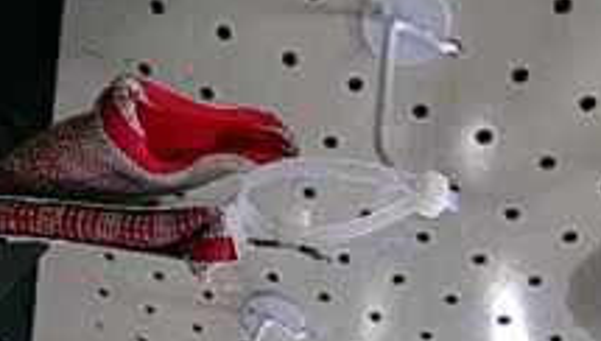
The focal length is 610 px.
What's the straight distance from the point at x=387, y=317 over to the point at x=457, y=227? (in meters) 0.067 meters
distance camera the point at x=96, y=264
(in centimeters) 33.3 centimeters
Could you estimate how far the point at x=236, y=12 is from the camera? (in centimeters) 24.6 centimeters
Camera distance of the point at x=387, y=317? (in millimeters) 312 millimeters
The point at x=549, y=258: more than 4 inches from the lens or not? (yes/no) yes
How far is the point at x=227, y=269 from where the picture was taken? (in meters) 0.317 meters
